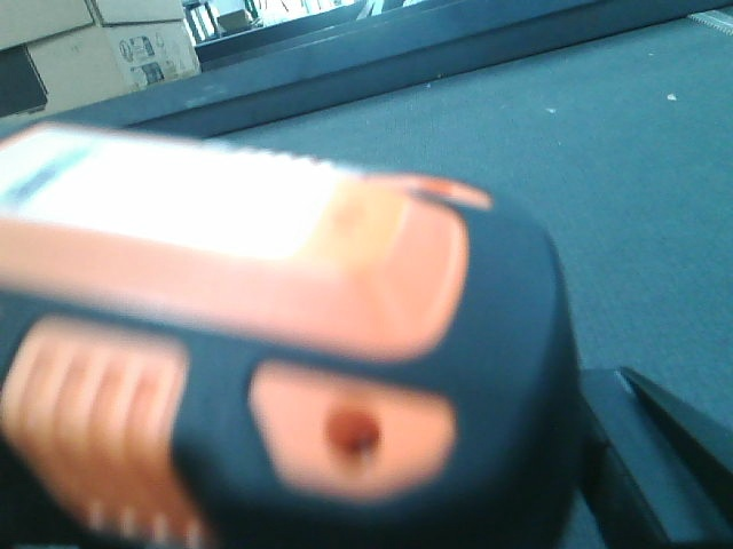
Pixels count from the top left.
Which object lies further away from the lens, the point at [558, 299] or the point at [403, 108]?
The point at [403, 108].
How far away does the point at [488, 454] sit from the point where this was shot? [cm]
About 5.5 centimeters.
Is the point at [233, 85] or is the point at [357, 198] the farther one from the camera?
The point at [233, 85].
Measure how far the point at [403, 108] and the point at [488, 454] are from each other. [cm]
About 58.3 centimeters.
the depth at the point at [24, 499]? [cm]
About 6.6 centimeters.
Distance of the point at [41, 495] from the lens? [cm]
About 6.5 centimeters.
